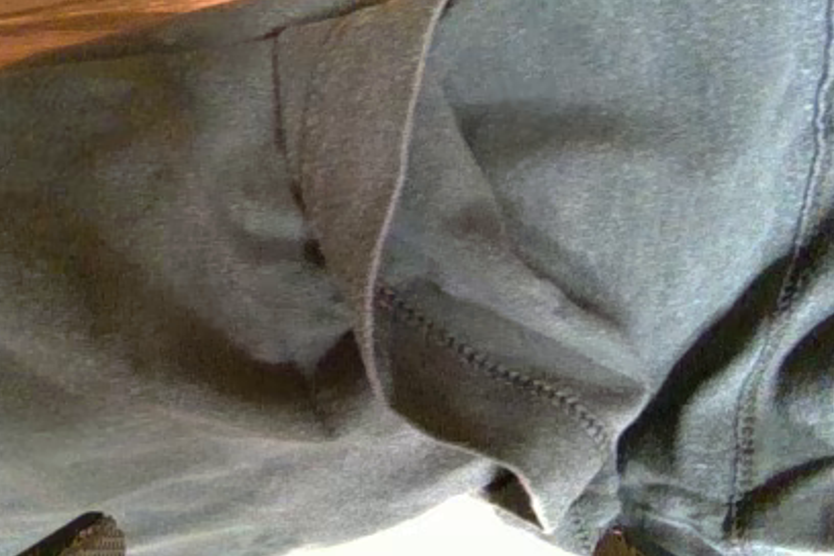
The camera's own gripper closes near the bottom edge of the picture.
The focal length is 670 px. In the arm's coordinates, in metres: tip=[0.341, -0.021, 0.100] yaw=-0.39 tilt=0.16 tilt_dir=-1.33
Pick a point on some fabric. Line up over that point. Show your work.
Fabric: at (534, 236)
Going straight down, the gripper lands at: (328, 269)
Gap right in the picture ≈ 0.046 m
Gap up in the picture ≈ 0.015 m
Picture right, in the arm's axes = (cos(yaw), sin(yaw)) = (cos(-0.39), sin(-0.39)) = (0.925, -0.380)
Picture up, in the arm's axes = (-sin(yaw), cos(yaw)) = (0.380, 0.925)
Move = gap right × picture right + gap up × picture up = 0.046 × (0.925, -0.380) + 0.015 × (0.380, 0.925) = (0.048, -0.004) m
Target = tip + move = (0.341, -0.021) + (0.048, -0.004) = (0.389, -0.025) m
Length of the move = √(0.048² + (-0.004)²) = 0.048 m
Lined up already (within 0.02 m)? 0.048 ≥ 0.02, so no
